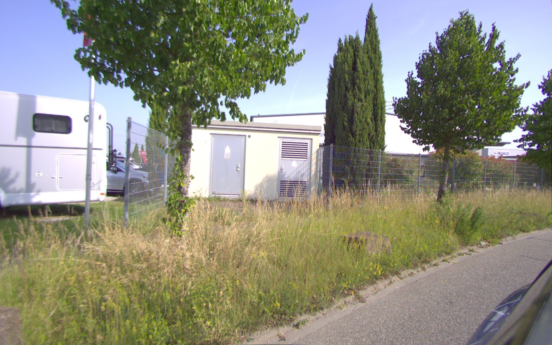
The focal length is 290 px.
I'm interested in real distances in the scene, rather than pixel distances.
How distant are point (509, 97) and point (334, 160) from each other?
18.5 ft

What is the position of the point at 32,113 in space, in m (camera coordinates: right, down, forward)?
(-5.44, -1.21, 6.47)

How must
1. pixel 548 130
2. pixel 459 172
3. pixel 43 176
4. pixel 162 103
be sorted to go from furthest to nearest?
pixel 459 172 > pixel 548 130 > pixel 43 176 > pixel 162 103

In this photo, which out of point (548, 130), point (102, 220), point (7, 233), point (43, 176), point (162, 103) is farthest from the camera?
point (548, 130)

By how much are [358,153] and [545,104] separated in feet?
27.3

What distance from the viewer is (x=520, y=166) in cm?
1673

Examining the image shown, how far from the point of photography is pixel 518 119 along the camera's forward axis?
668 centimetres

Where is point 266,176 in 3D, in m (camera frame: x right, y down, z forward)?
(-0.23, 0.27, 10.32)

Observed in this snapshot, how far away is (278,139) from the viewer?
10352 mm

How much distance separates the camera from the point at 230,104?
3.80 metres

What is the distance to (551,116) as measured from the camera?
11391 mm

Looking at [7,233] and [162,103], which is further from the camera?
[7,233]

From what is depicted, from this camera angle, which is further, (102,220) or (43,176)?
(43,176)

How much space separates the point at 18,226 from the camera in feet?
18.0

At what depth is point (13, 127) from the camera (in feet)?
20.6

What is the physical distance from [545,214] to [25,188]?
1368 cm

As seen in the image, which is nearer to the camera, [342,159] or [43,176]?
[43,176]

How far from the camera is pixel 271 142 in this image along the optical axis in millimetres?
10320

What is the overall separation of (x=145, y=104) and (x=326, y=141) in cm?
1013

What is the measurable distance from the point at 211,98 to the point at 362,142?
8367 mm

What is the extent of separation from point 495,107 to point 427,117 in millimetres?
1779

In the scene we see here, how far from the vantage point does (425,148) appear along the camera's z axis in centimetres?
873

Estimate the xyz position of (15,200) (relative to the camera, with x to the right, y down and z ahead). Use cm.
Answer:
(-569, 67, 632)
